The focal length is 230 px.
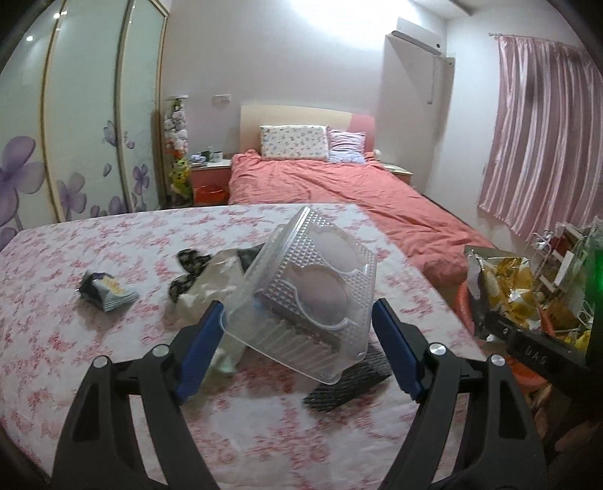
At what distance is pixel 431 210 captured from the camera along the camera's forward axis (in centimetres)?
132.7

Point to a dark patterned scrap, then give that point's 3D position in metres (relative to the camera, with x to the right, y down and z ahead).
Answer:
(189, 268), at (-0.132, 0.026, 0.252)

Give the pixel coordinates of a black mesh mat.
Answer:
[354,385]

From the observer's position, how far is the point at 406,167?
267.2 centimetres

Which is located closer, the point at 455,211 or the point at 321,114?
the point at 321,114

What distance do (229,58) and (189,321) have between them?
2.441 metres

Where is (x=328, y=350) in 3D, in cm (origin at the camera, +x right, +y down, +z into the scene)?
(1.2, 4.4, 9.0)

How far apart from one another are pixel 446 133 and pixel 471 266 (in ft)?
10.308

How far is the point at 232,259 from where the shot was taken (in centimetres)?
22.8

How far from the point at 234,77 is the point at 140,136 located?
41.43 inches

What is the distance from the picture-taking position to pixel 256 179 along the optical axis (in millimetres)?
1481

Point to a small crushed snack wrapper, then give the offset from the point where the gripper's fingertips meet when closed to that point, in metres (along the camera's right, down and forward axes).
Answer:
[107, 292], offset (-0.224, 0.019, 0.065)

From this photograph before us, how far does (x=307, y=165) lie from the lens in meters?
1.912

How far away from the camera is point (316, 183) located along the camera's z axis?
1541 mm

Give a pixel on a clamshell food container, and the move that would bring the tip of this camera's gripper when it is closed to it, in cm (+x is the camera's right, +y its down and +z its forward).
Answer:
[302,298], offset (0.1, -1.3, -3.7)

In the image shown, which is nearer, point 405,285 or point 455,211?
point 405,285

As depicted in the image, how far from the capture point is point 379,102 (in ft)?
7.082

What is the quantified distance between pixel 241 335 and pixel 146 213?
0.500 meters

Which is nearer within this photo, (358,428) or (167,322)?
(358,428)

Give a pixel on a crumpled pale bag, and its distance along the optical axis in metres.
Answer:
(215,283), 0.205 metres

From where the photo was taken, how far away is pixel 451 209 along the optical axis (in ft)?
8.222

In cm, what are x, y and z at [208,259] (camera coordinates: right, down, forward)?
(-10.7, 1.5, 25.5)

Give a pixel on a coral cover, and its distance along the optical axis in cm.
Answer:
(339, 189), 147.8 cm
